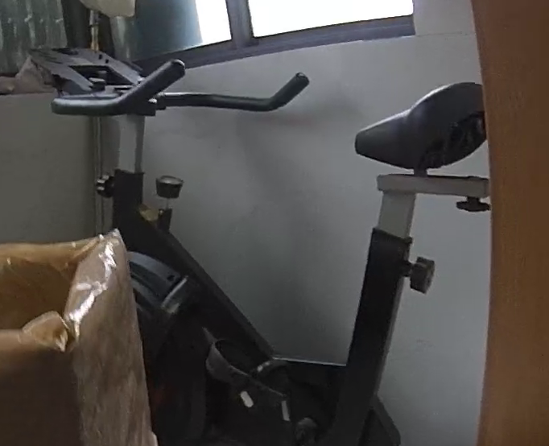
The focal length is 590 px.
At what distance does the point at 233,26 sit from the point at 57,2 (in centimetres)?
68.3

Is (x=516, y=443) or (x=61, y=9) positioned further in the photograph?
(x=61, y=9)

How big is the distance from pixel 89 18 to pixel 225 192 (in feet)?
2.586

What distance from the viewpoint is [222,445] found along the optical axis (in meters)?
1.208

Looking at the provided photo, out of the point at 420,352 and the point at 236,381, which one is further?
the point at 420,352

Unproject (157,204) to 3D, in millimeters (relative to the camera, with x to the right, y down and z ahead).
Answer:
(-248, -40, 1274)

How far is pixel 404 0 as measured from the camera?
1373 millimetres

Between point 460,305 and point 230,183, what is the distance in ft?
2.105

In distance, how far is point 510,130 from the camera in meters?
0.537

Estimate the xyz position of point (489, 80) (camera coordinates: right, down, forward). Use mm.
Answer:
(211, -142, 542)

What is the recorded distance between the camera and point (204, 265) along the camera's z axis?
1.607 meters

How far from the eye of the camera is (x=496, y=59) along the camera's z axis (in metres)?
0.533

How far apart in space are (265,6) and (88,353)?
5.057ft

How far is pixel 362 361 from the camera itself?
3.420ft

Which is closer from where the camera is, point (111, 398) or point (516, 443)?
point (111, 398)

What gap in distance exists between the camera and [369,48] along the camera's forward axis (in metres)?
1.267

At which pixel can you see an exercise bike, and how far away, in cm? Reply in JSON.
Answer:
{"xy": [201, 279], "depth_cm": 121.3}

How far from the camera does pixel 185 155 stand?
1.587m
